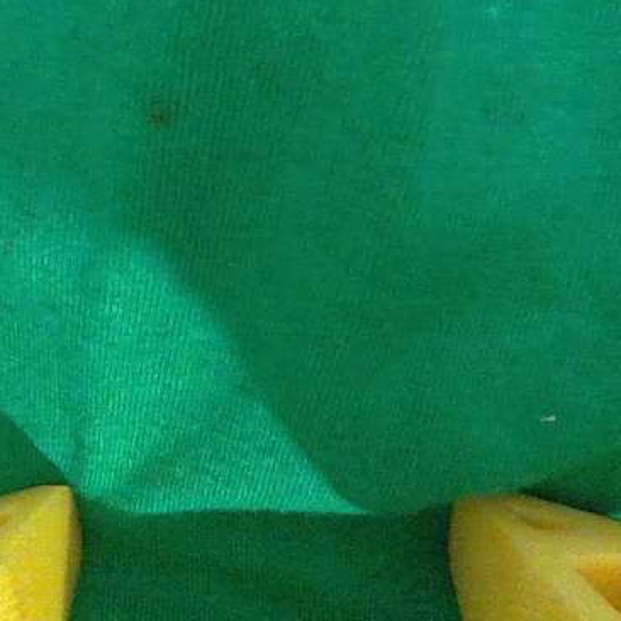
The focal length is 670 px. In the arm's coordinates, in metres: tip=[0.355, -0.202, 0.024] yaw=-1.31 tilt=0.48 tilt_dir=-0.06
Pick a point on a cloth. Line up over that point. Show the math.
Cloth: pixel (280, 207)
Where the gripper would land: (263, 522)
Offset right in the picture ≈ -0.001 m
Offset up in the picture ≈ 0.042 m
Picture right, in the arm's axes = (cos(yaw), sin(yaw)) = (cos(-1.31), sin(-1.31)) = (0.258, -0.966)
Picture up, in the arm's axes = (-sin(yaw), cos(yaw)) = (0.966, 0.258)
Move = offset right × picture right + offset up × picture up = -0.001 × (0.258, -0.966) + 0.042 × (0.966, 0.258) = (0.040, 0.012) m
Target = tip + move = (0.355, -0.202) + (0.040, 0.012) = (0.395, -0.190) m
Length of the move = √(0.040² + 0.012²) = 0.042 m
Lined up already (within 0.02 m)? 0.042 ≥ 0.02, so no
